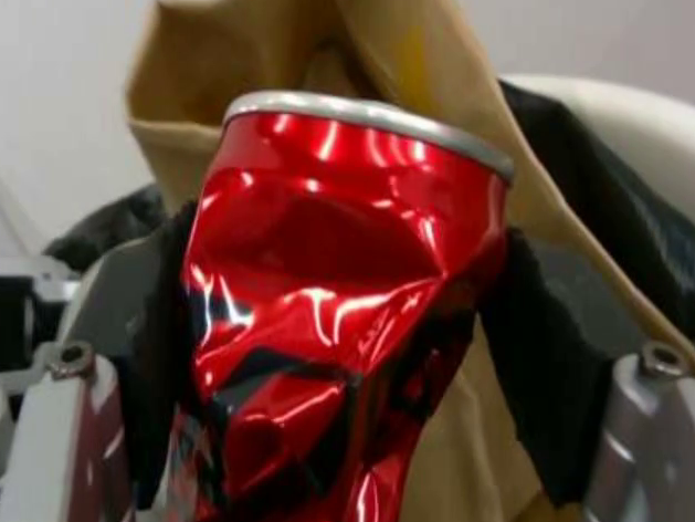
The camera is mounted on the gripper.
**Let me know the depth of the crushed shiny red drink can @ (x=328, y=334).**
~0.097 metres

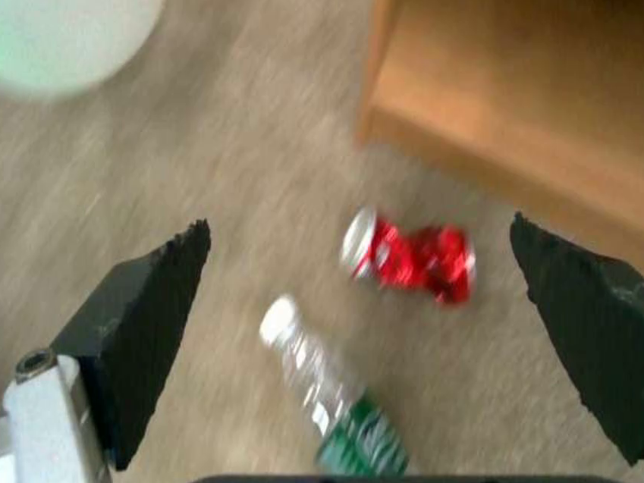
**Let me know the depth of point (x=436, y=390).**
~0.369 metres

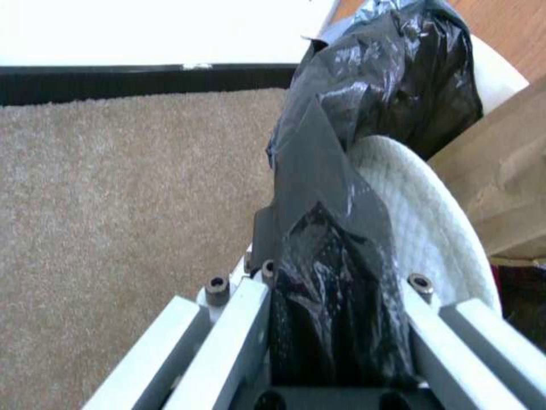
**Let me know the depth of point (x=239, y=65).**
~0.562 metres

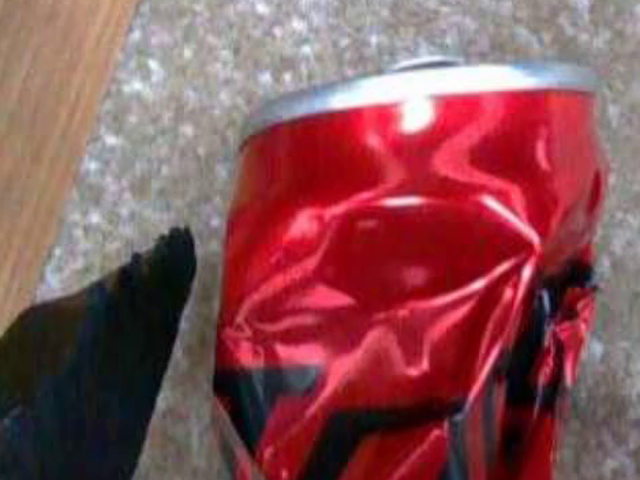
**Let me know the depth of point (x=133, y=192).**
~0.155 metres

